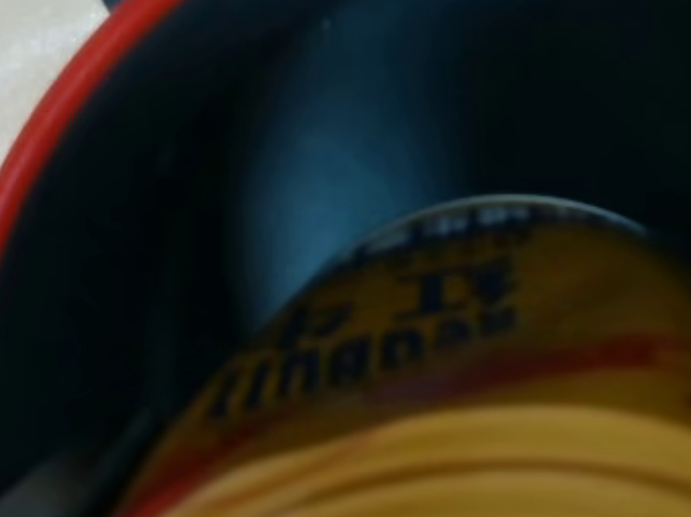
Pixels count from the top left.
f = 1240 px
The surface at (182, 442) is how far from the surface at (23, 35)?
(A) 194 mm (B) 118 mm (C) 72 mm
B
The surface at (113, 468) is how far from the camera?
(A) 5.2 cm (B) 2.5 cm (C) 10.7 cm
C
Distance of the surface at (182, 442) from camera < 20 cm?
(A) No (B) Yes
B
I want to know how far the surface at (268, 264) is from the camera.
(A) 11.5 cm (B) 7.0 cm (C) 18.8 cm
C
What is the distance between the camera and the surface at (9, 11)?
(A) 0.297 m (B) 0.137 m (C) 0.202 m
C
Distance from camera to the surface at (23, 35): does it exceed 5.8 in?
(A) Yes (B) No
A
